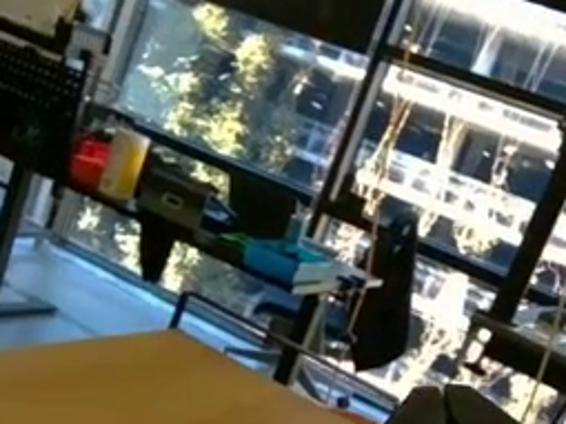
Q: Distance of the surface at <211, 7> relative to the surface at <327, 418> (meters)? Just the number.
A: 3.42
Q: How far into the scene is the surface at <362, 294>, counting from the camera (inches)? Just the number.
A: 113
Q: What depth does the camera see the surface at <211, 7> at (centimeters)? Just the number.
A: 371
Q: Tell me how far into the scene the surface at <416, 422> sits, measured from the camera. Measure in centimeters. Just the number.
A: 9
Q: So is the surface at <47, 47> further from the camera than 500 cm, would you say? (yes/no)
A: no
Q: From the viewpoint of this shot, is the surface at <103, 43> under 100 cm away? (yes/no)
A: no
